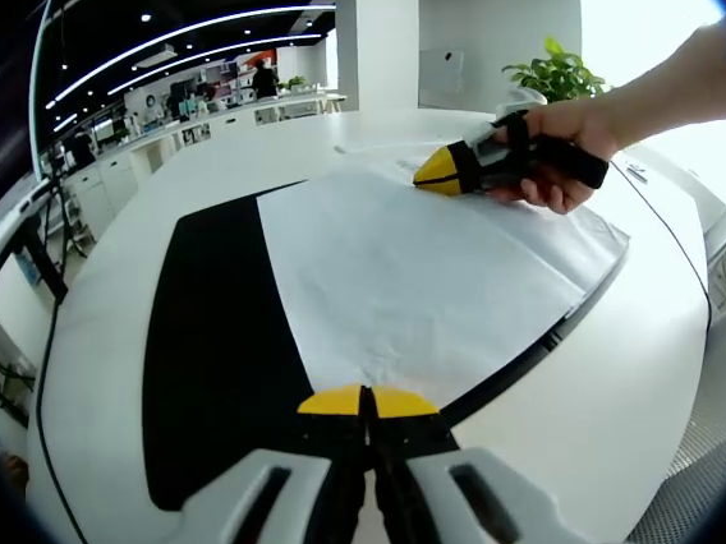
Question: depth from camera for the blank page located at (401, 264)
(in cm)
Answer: approx. 19.0 centimetres

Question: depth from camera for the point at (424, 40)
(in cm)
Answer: approx. 255.5 centimetres

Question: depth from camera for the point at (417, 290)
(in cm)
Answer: approx. 17.0 centimetres

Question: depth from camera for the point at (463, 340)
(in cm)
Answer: approx. 13.9 centimetres

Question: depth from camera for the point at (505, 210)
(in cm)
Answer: approx. 23.8 centimetres

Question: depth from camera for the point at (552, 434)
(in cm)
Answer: approx. 9.2 centimetres

